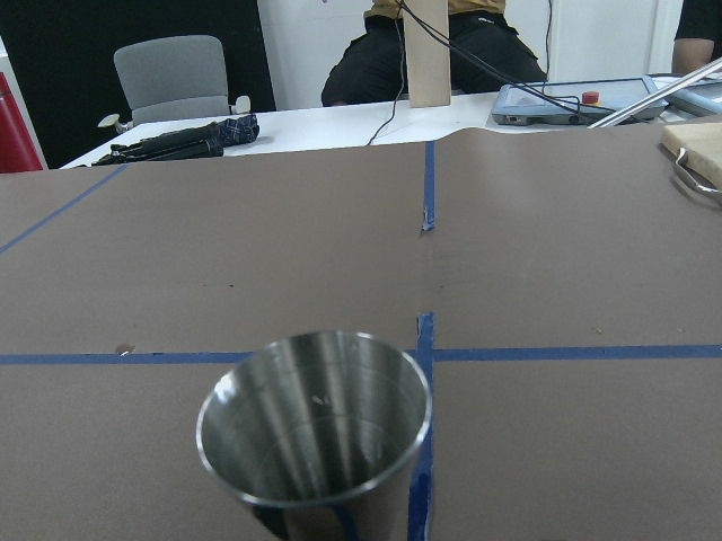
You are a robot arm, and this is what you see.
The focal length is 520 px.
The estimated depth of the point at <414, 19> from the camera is 1109 mm.
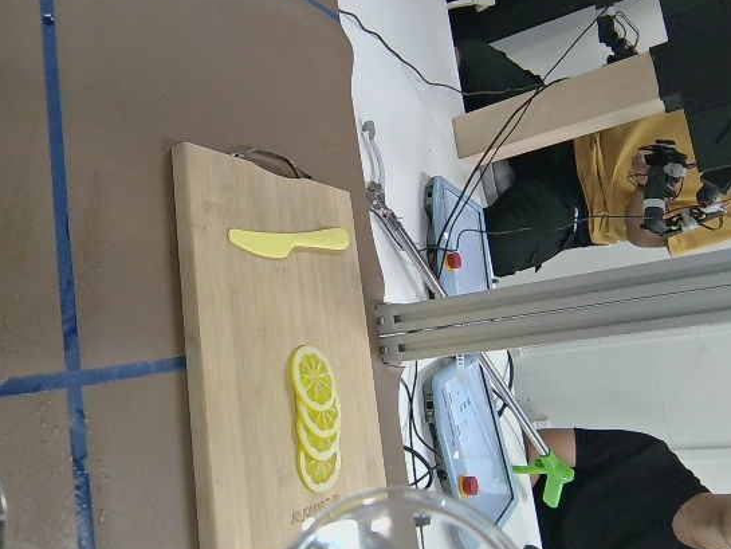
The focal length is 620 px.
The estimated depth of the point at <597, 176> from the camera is 1595 mm.
